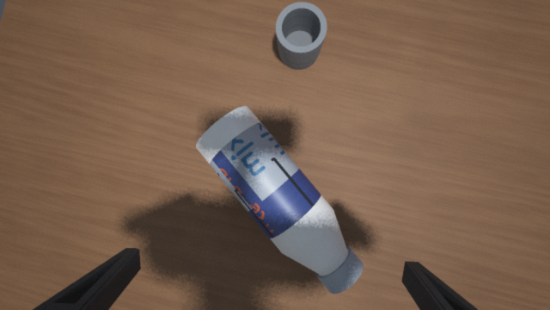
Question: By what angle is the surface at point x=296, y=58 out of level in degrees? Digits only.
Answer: 89

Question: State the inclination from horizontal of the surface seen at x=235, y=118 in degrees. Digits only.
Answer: 33

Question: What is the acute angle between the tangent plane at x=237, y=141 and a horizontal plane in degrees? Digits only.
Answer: 10

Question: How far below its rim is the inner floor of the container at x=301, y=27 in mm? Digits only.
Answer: 30

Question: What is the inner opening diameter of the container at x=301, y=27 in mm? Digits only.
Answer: 25

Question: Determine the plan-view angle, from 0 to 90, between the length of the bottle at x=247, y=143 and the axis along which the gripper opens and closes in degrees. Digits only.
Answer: 48

